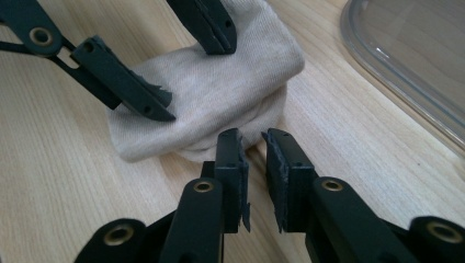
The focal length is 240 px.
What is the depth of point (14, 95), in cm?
14.5
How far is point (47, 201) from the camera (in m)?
0.119
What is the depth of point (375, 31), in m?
0.132
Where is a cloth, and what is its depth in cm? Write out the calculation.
Position in the image: (226, 88)
Edge pixels: (124, 159), (289, 33)
Apparent size = √((289 - 124)² + (159 - 33)²) = 208 px
True size ≈ 8.6 cm
Distance = focal length × true size / apparent size = 240 × 8.6 / 208 = 9.9 cm
